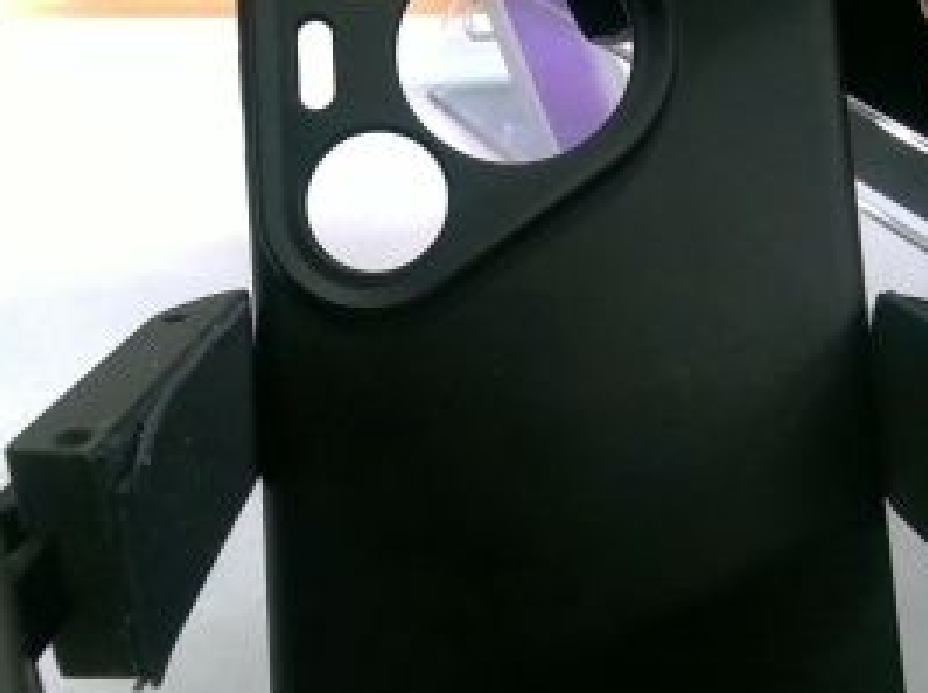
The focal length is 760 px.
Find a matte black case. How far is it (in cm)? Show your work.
Position in the image: (579, 565)
Edge pixels: (258, 339), (863, 312)
Apparent size = √((863 - 258)² + (339 - 312)²) = 606 px
Actual size ≈ 7.2 cm
Distance from the camera = focal length × actual size / apparent size = 760 × 7.2 / 606 = 9.0 cm
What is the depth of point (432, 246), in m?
0.090
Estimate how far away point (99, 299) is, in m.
0.223
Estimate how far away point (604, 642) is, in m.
0.084
